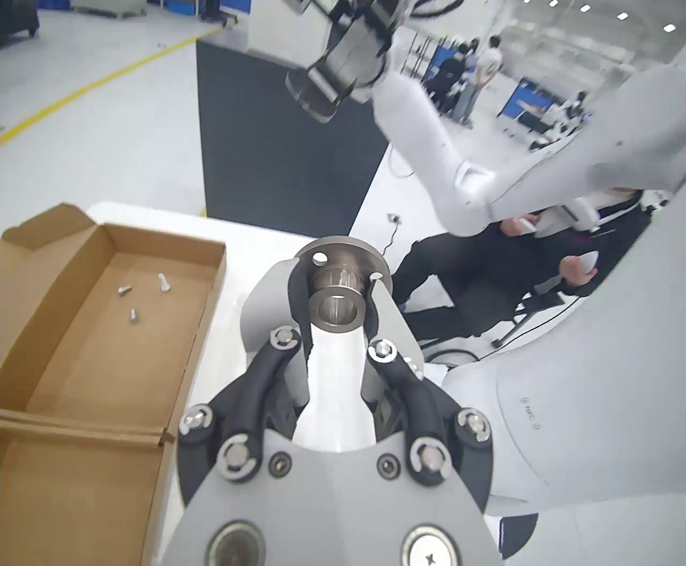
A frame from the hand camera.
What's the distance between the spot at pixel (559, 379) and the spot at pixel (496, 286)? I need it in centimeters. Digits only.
83.9
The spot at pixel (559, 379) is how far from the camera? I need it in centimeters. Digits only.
29.0
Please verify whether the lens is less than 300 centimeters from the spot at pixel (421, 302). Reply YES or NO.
YES
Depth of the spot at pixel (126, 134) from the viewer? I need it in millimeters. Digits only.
1856
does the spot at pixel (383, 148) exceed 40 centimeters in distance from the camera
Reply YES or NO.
YES
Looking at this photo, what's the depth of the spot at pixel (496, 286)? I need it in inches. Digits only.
40.3
